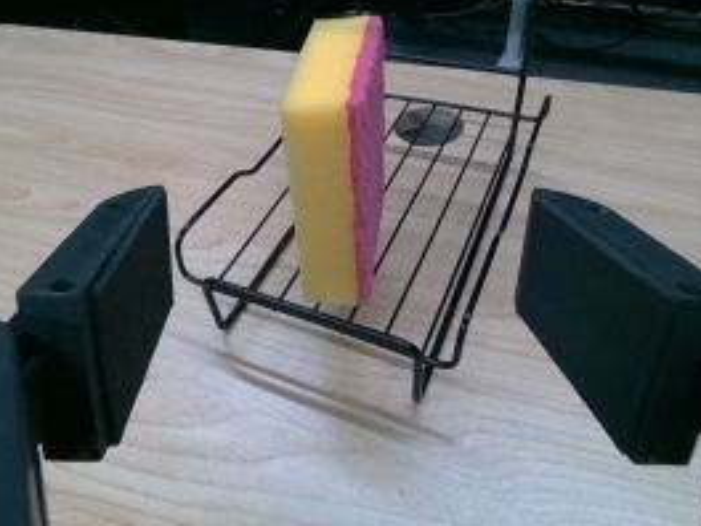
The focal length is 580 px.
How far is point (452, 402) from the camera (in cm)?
26.2
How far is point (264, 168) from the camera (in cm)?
41.0
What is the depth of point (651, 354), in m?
0.070
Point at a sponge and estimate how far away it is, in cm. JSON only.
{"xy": [333, 107], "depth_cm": 19.7}
